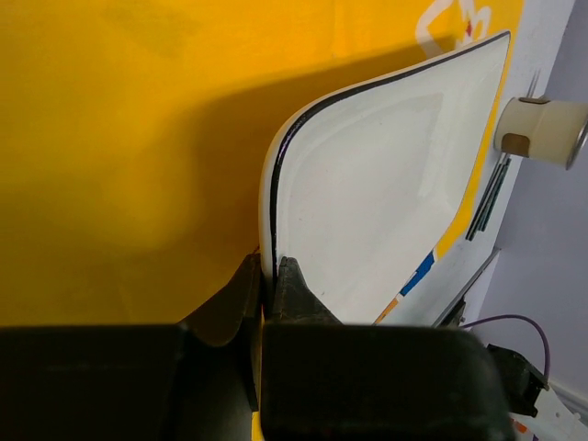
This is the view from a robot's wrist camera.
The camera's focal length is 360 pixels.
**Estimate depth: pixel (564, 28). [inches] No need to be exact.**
roughly 20 in

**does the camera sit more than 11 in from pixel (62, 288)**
no

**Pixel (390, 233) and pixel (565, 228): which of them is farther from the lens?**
pixel (565, 228)

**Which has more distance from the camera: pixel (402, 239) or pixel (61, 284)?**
pixel (402, 239)

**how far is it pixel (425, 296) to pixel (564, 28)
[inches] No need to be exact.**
roughly 17 in

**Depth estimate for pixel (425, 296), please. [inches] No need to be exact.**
roughly 19 in

